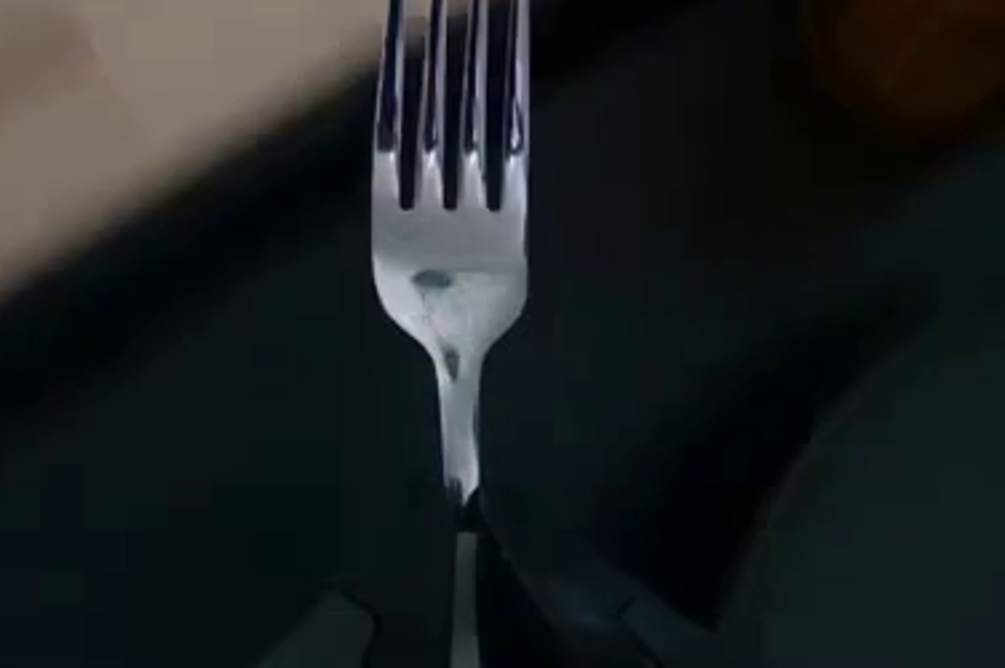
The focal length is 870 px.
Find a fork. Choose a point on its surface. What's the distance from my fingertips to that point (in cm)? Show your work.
Where the fingertips would meet: at (469, 529), depth ~ 11.0 cm
Fork: at (445, 244), depth ~ 12.6 cm
Ahead = object depth - fingertip depth = 12.6 - 11.0 = 1.6 cm
Right of the fingertips ~ -0.2 cm
Down from the fingertips ~ -3.8 cm
Distance = sqrt(ahead**2 + right**2 + down**2) = sqrt(1.6**2 + (-0.2)**2 + (-3.8)**2) = 4.1 cm
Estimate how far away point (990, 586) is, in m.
0.21
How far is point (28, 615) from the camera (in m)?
0.17
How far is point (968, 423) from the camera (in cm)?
21.0
